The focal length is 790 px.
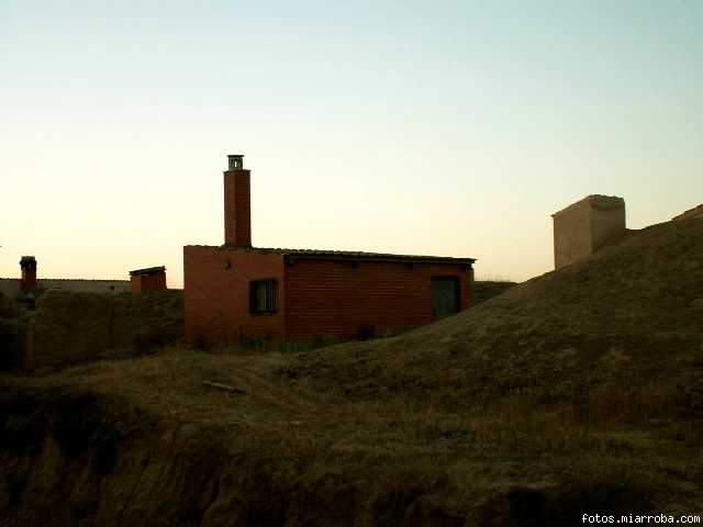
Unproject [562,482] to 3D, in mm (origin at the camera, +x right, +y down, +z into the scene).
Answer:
(1753, 1816, 6559)

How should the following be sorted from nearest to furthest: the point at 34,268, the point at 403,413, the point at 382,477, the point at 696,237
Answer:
the point at 382,477 < the point at 403,413 < the point at 696,237 < the point at 34,268

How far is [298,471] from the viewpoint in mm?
8164

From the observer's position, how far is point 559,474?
22.2 ft

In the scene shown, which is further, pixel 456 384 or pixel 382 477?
pixel 456 384

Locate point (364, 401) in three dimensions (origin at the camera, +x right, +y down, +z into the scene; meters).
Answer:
(0.20, 2.19, 12.59)

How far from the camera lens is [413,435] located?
912 centimetres

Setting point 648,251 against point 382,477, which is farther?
point 648,251

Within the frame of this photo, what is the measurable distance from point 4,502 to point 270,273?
1063 cm

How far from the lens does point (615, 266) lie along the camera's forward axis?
1554 cm

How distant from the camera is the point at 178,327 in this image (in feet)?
82.6

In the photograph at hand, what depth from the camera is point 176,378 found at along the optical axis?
13.2 metres

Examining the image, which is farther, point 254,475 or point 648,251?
point 648,251

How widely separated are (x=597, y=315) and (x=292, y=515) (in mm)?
7841

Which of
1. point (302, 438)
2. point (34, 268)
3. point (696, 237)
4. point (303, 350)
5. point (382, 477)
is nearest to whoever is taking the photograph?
point (382, 477)

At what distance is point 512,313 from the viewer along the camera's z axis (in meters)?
15.2

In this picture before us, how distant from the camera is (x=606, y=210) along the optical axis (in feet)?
56.6

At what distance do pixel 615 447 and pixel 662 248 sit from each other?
8.39 metres

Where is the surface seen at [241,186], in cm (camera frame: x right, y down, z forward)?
(-345, -242, 2472)

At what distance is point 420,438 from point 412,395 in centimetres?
362

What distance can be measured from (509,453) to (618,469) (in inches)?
47.4

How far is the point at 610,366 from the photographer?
38.3ft

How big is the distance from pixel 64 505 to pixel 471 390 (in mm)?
6149
